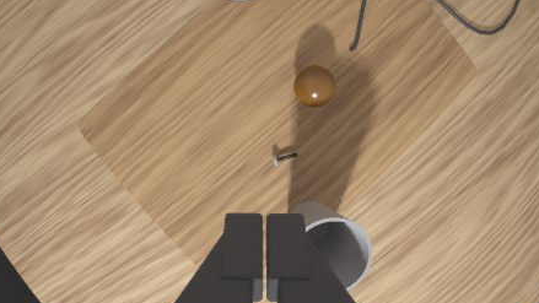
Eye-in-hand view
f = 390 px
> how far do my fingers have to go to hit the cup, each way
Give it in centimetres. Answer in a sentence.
Move the gripper 7.7 cm to the right, 20.2 cm down and 19.4 cm forward.
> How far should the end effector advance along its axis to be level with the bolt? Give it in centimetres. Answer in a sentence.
The bolt is 25.5 cm ahead.
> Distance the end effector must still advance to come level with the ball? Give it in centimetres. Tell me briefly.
25.6 cm ahead.
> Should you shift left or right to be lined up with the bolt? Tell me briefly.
The bolt? right.
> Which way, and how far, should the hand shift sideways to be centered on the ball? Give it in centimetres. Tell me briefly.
From here, 5.1 cm to the right.
